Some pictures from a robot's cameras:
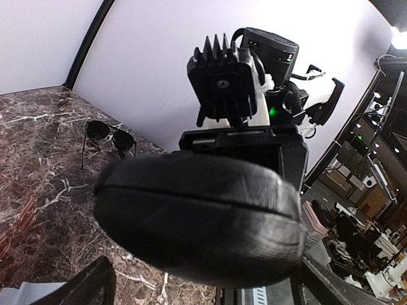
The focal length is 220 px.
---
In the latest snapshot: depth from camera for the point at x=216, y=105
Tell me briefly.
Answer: Roughly 5.3 inches.
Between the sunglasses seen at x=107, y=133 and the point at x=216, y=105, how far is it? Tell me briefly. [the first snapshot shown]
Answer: Looks like 18.3 inches.
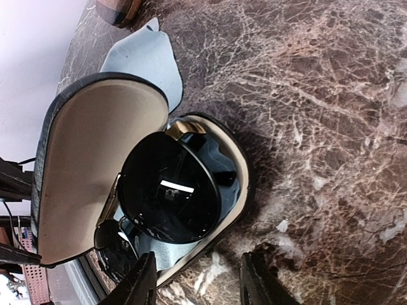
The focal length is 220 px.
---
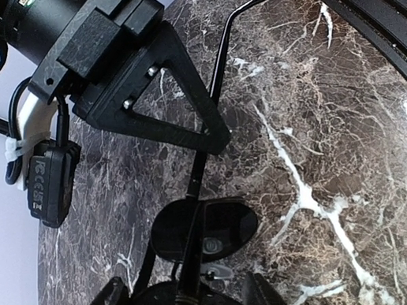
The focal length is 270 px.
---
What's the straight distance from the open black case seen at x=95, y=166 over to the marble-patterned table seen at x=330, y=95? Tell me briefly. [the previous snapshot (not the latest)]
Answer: Straight line: 4.4 inches.
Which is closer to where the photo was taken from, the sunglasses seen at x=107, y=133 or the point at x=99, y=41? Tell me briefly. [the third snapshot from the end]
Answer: I'd say the sunglasses seen at x=107, y=133.
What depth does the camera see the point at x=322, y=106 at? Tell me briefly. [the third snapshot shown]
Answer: Estimated at 7.8 inches.
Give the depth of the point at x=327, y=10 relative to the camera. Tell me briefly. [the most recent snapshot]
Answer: Looks like 8.5 inches.
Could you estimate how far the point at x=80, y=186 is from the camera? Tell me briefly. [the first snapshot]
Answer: Approximately 15.0 inches.
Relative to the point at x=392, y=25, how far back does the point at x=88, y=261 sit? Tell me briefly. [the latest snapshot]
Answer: Roughly 7.4 inches farther from the camera.
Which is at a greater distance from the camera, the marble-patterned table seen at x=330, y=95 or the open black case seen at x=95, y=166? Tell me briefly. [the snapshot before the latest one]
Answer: That's the open black case.
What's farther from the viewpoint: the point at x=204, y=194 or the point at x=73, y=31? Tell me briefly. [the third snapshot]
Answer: The point at x=204, y=194 is the more distant one.
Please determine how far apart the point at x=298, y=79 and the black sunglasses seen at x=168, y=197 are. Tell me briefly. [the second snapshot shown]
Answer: Straight line: 3.1 inches.
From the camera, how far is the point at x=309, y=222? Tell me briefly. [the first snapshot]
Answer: Around 27.6 inches.
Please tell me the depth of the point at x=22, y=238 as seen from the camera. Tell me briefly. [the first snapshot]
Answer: I'd estimate 8.7 inches.
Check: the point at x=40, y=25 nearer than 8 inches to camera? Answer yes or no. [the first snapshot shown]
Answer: No
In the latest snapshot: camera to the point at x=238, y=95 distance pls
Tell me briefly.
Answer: It's about 10.4 inches away.
